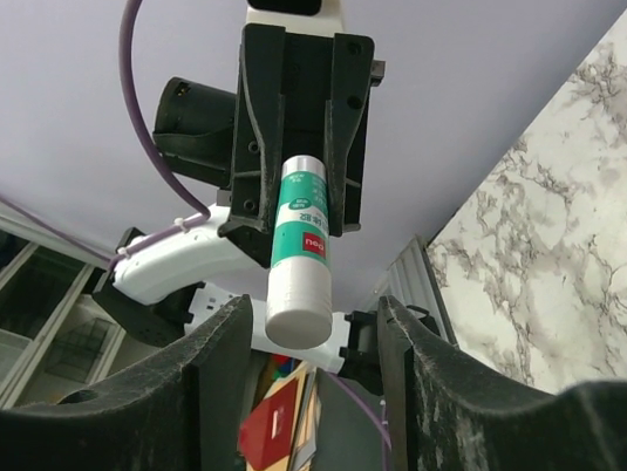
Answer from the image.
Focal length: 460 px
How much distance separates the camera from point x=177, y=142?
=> ~32.0 cm.
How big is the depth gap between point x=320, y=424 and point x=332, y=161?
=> ~67.9 cm.
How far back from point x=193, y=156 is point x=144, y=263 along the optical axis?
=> ~14.1 cm.
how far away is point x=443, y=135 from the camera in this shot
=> ~72.5 cm.
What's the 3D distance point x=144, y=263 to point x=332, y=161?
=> ~33.5 cm.
